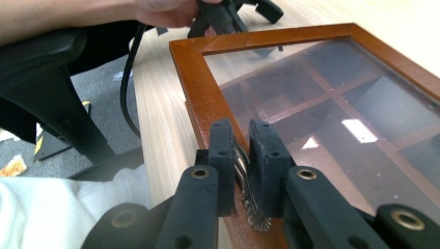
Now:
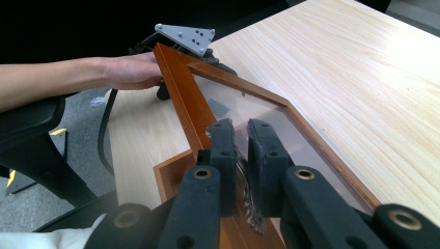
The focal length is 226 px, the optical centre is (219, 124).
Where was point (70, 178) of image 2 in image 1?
[90, 131]
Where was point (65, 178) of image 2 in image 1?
[86, 130]
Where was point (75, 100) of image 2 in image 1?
[98, 74]
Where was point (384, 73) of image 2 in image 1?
out of view
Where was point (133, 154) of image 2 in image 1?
[160, 97]
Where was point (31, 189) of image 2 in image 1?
[56, 157]
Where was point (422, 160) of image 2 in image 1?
out of view
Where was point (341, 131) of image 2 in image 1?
[430, 69]
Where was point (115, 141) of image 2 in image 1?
[140, 85]
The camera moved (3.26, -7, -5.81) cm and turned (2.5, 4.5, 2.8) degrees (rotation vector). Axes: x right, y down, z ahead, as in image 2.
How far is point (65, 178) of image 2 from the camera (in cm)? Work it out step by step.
In image 1: (86, 130)
Lens distortion: small
With the camera's turn undone = (86, 130) rotated by (-2.5, -4.5, -2.8) degrees = (61, 148)
Shift in y = 148 - 178 = -30 px
Pixels from centre = 148 - 124 = 24 px
Depth = (focal length * move down - pixels from centre * move ahead) / shift = (226 * (-7) - 24 * (-5.81)) / (-30) = (-1582 - (-139.44)) / (-30) = -1442.56 / (-30) = 48.1 cm
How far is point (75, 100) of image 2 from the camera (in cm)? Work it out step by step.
In image 1: (98, 74)
Lens distortion: small
With the camera's turn undone = (98, 74) rotated by (-2.5, -4.5, -2.8) degrees = (73, 89)
Shift in y = 89 - 100 = -11 px
Pixels from centre = 89 - 124 = -35 px
Depth = (focal length * move down - pixels from centre * move ahead) / shift = (226 * (-7) - (-35) * (-5.81)) / (-11) = (-1582 - 203.35) / (-11) = -1785.35 / (-11) = 162.3 cm
